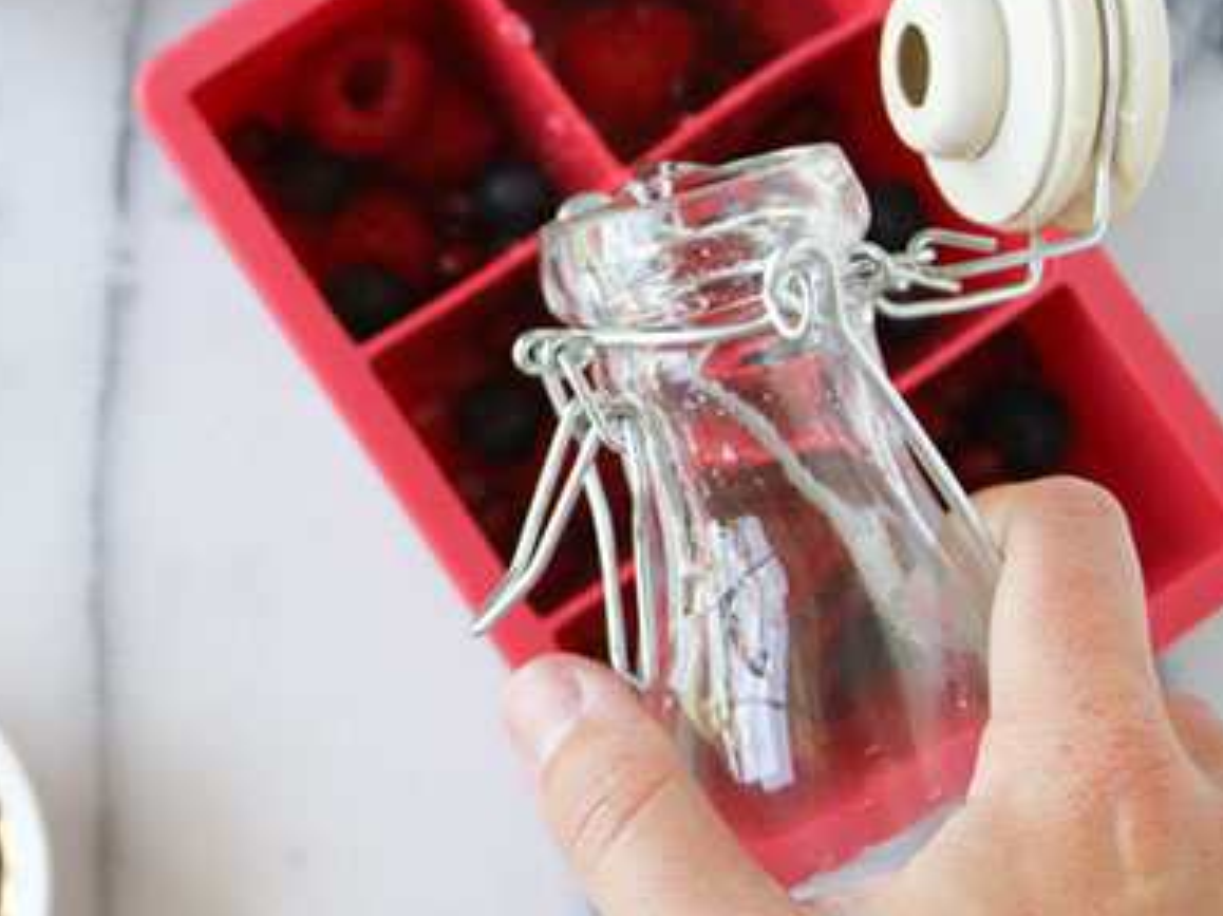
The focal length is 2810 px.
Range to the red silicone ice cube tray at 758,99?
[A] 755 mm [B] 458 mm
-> [B] 458 mm
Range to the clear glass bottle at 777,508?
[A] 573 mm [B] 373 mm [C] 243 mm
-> [B] 373 mm
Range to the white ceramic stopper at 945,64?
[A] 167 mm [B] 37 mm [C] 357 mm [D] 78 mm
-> [C] 357 mm
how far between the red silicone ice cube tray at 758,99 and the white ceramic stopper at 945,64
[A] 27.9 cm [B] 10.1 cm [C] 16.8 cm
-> [B] 10.1 cm
